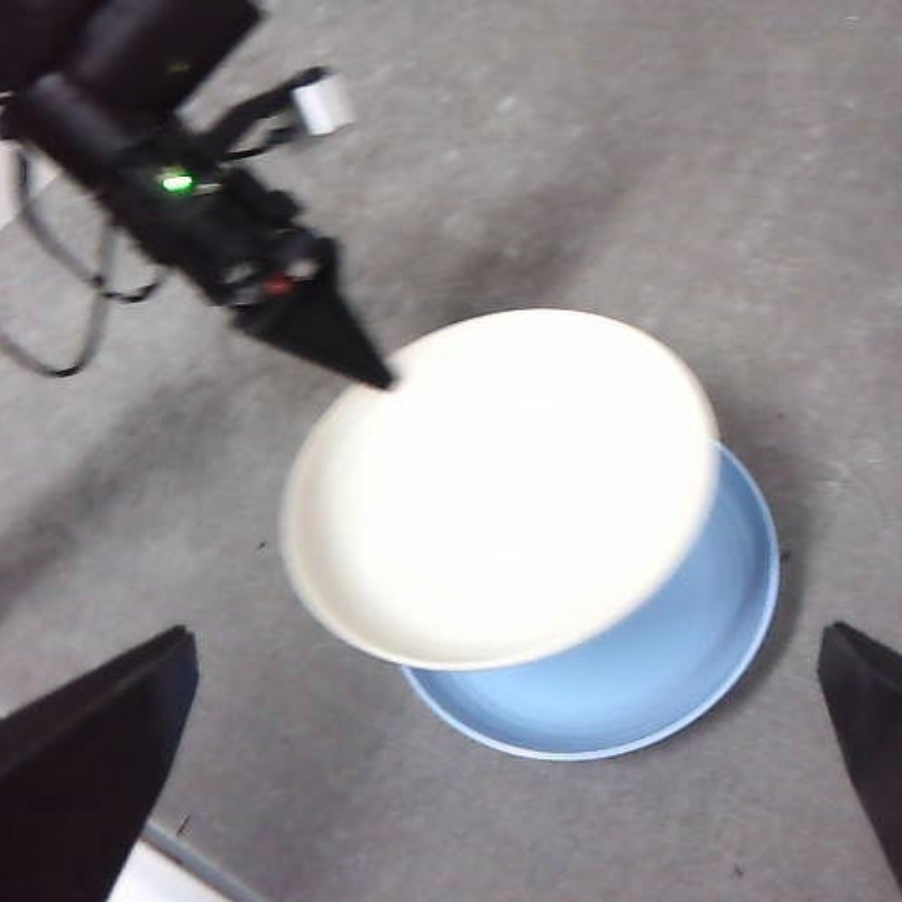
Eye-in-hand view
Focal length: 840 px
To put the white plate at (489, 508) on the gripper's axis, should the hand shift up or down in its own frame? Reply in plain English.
Move the gripper down.

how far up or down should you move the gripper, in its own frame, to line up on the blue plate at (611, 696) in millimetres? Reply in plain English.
Jog 185 millimetres down.

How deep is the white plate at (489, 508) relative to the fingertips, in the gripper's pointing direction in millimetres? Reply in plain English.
That'd be 251 millimetres.

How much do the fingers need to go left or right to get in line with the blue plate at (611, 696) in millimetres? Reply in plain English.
Approximately 49 millimetres right.

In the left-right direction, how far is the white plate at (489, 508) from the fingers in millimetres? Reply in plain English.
From here, 9 millimetres left.

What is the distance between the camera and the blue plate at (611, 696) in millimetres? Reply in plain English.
Looks like 404 millimetres.

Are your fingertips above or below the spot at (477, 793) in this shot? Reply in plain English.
In the shot, the fingertips are above the spot at (477, 793).

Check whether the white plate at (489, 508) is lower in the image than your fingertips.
No.

